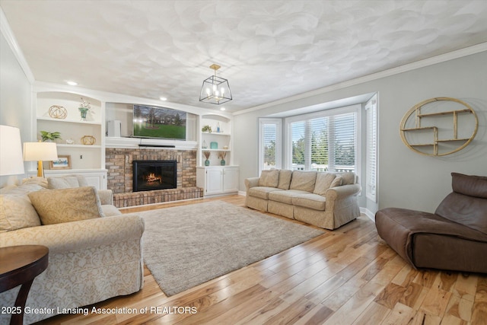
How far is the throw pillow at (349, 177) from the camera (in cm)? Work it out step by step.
Endpoints: (341, 175), (356, 175)
Actual size ~ 27.2 cm
Size in the image = 356 - 341 = 15 px
Focal length ~ 220 px
Depth = focal length * actual size / size in the image = 220 * 27.2 / 15 = 398.9 cm
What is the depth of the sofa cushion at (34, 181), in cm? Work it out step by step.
Endpoints: (22, 179), (48, 184)
Actual size ~ 33.9 cm
Size in the image = sqrt((48 - 22)**2 + (184 - 179)**2) = 26 px
Depth = focal length * actual size / size in the image = 220 * 33.9 / 26 = 286.8 cm
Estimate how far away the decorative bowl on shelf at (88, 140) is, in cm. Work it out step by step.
Endpoints: (80, 140), (96, 140)
Actual size ~ 34.9 cm
Size in the image = 96 - 80 = 16 px
Depth = focal length * actual size / size in the image = 220 * 34.9 / 16 = 479.9 cm
